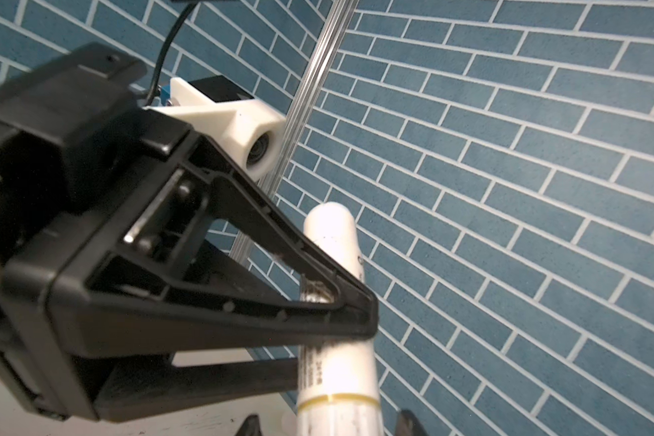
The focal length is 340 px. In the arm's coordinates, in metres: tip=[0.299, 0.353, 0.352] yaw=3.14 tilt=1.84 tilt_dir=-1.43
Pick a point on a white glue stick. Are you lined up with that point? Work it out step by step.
White glue stick: pixel (337, 389)
Where the gripper would land if lowered straight down: (320, 429)
Offset right in the picture ≈ -0.001 m
Offset up in the picture ≈ -0.001 m
Picture right, in the arm's axes = (cos(yaw), sin(yaw)) = (cos(3.14), sin(3.14)) = (-1.000, 0.002)
Picture up, in the arm's axes = (-sin(yaw), cos(yaw)) = (-0.002, -1.000)
Move = offset right · picture right + offset up · picture up = -0.001 · (-1.000, 0.002) + (-0.001) · (-0.002, -1.000) = (0.001, 0.001) m
Target = tip + move = (0.299, 0.353) + (0.001, 0.001) = (0.300, 0.354) m
Distance to move = √(0.001² + 0.001²) = 0.001 m
Lined up (within 0.02 m)? 0.001 < 0.02, so yes
